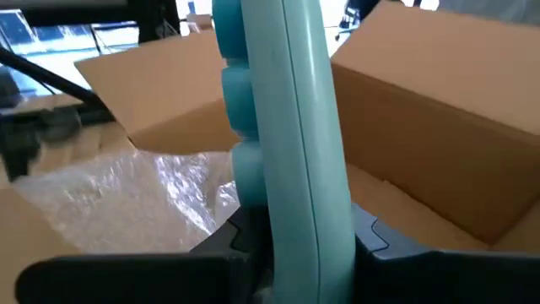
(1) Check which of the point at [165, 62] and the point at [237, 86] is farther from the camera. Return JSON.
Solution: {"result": "point at [165, 62]"}
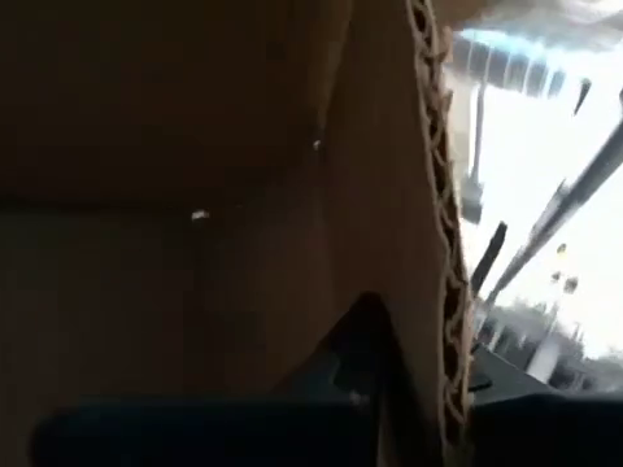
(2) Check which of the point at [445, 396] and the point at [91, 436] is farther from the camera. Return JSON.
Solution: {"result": "point at [445, 396]"}
